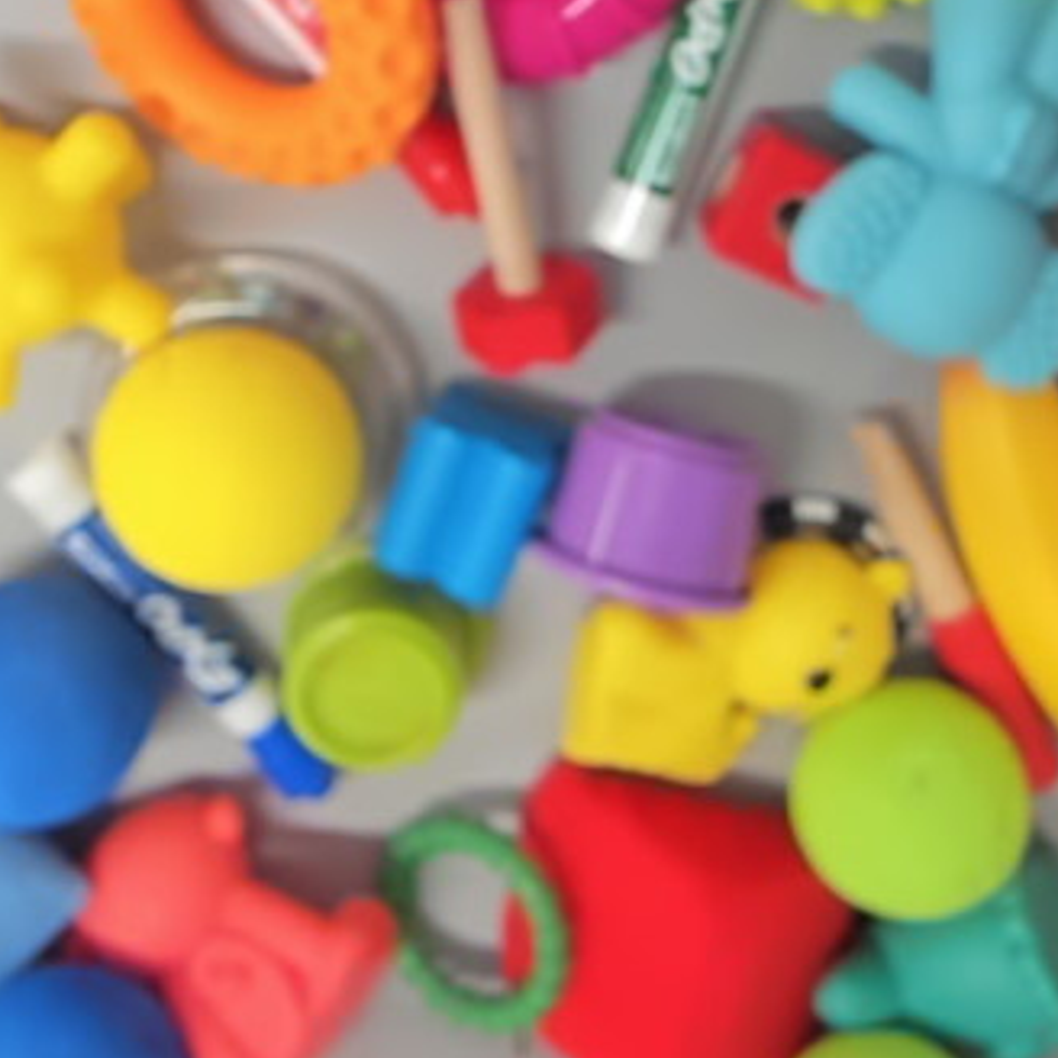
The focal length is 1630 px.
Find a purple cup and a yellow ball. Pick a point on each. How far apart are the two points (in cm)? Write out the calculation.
Purple cup: at (656, 508), depth ≈ 38.6 cm
Yellow ball: at (224, 453), depth ≈ 36.5 cm
Gap in the image plane ≈ 9.9 cm
Depth gap = 38.6 − 36.5 = 2.1 cm
Total distance = √(gap in the image plane² + depth gap²) = √(9.9² + 2.1²) = 10.1 cm
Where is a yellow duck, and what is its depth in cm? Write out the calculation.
Location: (740, 656)
Edges: (564, 726), (896, 609)
Span in pixels = √((896 − 564)² + (726 − 609)²) = 352 px
Real span ≈ 9.1 cm
Depth = focal length × real span / span in pixels = 1630 × 9.1 / 352 = 42.1 cm
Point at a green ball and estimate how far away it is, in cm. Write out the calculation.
Location: (914, 795)
Edges: (804, 856), (1015, 751)
Span in pixels = √((1015 − 804)² + (856 − 751)²) = 236 px
Real span ≈ 6.0 cm
Depth = focal length × real span / span in pixels = 1630 × 6.0 / 236 = 41.4 cm
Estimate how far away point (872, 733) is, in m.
0.412
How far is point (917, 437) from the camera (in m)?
0.429
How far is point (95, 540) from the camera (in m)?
0.416
